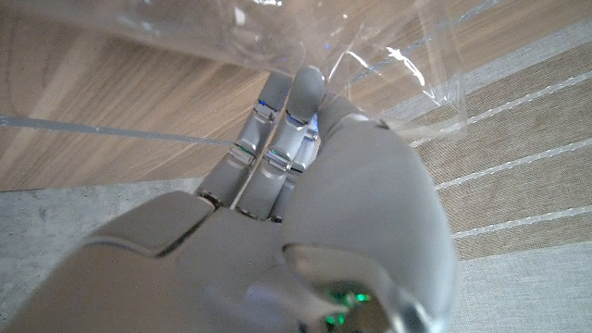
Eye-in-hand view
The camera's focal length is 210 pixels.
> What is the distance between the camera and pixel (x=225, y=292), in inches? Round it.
about 2 inches
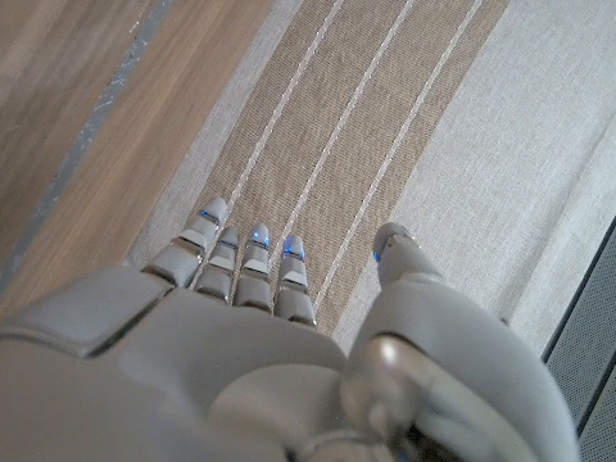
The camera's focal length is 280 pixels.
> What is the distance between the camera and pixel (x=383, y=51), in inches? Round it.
about 22 inches
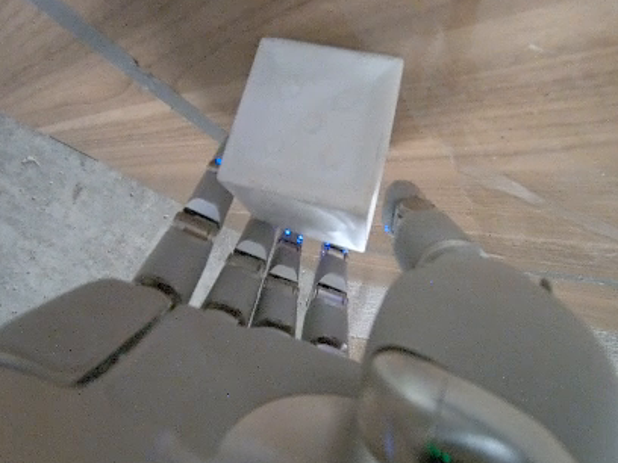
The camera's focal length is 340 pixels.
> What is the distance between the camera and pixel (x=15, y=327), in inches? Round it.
about 2 inches
